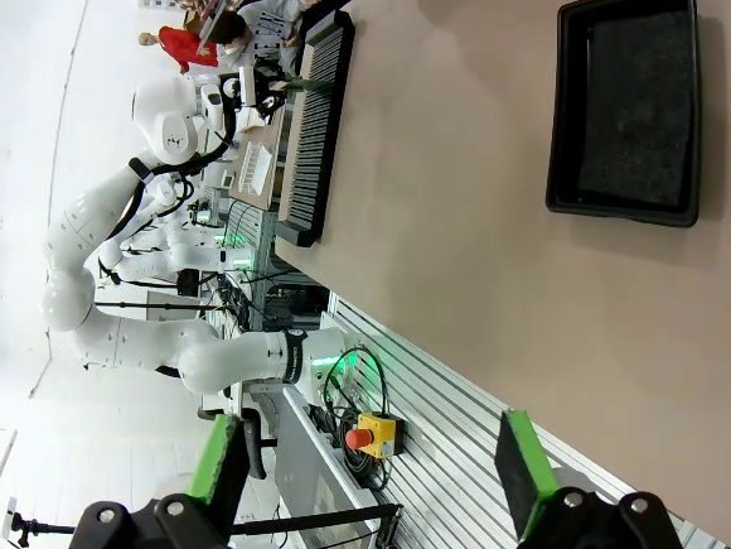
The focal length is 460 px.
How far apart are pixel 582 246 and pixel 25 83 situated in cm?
525.3

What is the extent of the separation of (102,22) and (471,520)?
5181 millimetres

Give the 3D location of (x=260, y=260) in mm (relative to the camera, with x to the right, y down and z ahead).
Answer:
(-488, -66, 2066)

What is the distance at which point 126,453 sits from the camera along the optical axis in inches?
135.72

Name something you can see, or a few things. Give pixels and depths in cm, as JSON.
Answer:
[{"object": "rack", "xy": [319, 133], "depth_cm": 87.7}, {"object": "tray", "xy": [627, 107], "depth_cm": 29.8}]

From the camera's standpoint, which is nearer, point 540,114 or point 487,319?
point 540,114

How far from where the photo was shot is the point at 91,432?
357.0 centimetres

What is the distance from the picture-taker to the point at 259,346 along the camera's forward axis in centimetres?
99.6

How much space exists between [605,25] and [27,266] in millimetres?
5568

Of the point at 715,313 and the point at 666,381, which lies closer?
the point at 715,313

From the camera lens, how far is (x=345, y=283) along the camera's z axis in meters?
0.769

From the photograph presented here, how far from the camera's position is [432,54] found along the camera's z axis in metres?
0.565

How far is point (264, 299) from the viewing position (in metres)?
2.076

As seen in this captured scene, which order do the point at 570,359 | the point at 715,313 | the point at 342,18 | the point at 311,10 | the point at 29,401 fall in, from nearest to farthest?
1. the point at 715,313
2. the point at 570,359
3. the point at 342,18
4. the point at 311,10
5. the point at 29,401

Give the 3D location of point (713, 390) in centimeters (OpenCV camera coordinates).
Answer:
(23.1, 7.4, 22.9)

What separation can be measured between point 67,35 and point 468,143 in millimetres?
4999

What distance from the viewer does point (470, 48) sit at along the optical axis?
1.615 ft

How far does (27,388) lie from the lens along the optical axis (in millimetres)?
3853
